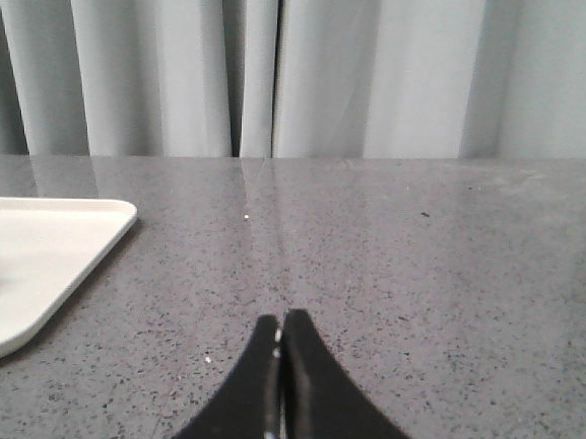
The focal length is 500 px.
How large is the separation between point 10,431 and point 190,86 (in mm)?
464

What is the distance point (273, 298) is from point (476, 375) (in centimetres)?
12.8

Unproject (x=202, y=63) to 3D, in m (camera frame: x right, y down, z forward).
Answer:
(-0.107, -0.185, 0.590)

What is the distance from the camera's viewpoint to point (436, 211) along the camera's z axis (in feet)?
1.52

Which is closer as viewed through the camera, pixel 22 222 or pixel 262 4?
pixel 22 222

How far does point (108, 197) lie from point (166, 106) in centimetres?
18.4

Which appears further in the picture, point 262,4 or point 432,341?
point 262,4

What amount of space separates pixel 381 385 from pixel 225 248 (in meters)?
0.18

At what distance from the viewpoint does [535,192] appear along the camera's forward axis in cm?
51.2

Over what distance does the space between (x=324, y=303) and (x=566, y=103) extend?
18.48 inches

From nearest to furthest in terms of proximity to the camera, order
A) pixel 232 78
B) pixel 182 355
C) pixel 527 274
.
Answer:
pixel 182 355 → pixel 527 274 → pixel 232 78

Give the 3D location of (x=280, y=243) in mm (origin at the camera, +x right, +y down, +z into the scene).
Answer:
(-10, 20, 400)

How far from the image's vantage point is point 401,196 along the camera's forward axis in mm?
502

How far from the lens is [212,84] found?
0.60 m

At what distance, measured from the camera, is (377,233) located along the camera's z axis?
1.375 ft

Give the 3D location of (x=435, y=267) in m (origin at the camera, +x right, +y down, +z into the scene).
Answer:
(0.102, 0.034, 0.364)

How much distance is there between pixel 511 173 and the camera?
0.57 m

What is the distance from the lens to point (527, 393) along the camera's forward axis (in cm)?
24.6

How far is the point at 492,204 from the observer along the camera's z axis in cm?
48.0

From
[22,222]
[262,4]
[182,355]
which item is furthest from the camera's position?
[262,4]

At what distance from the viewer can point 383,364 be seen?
26.4cm

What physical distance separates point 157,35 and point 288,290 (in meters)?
0.41

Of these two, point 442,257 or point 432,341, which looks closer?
point 432,341
